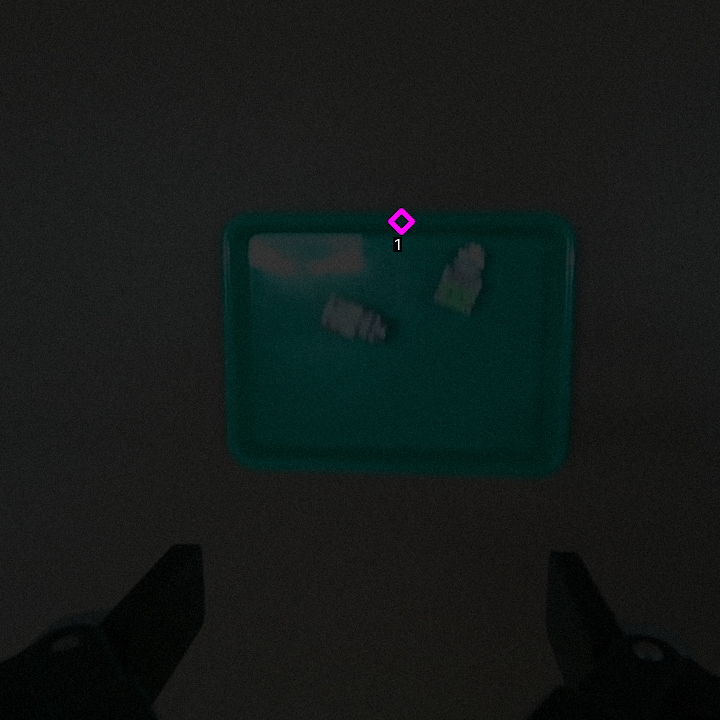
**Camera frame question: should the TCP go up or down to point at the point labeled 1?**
Up.

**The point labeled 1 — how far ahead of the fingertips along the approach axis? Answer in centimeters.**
40.4 centimetres.

